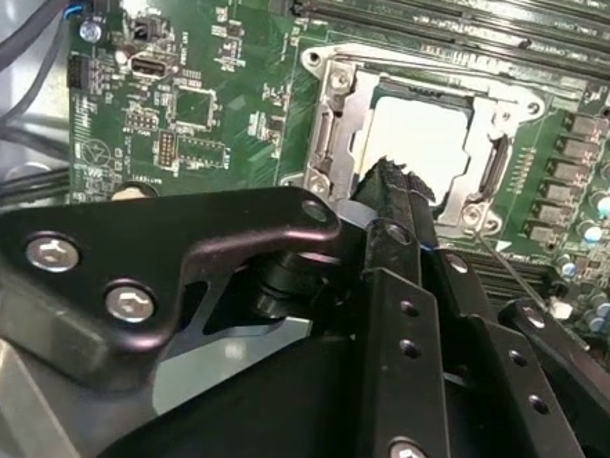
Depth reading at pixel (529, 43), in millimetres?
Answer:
209
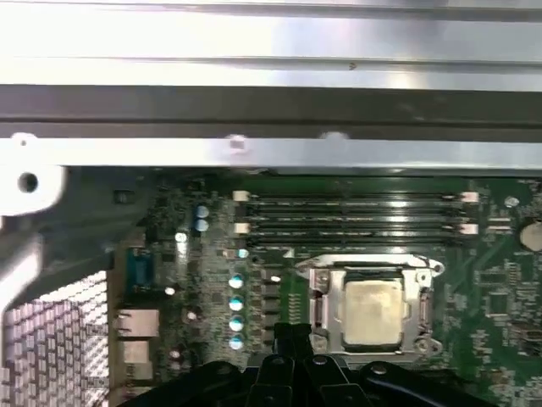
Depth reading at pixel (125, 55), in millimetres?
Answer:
243
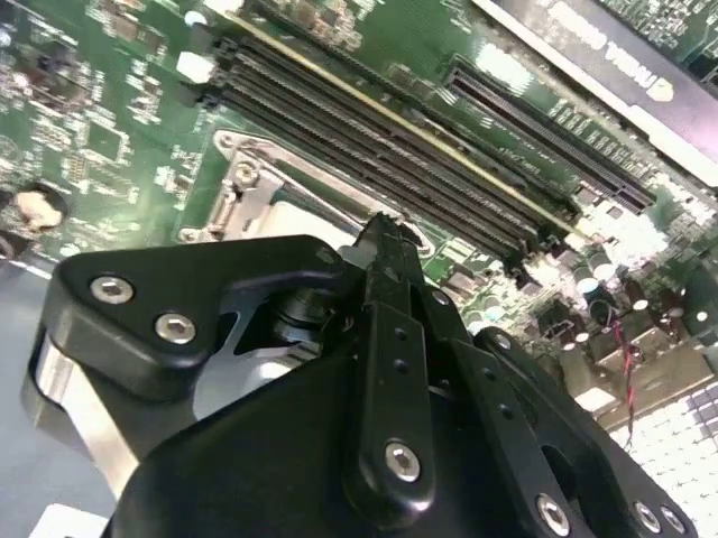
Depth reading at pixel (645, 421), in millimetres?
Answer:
191
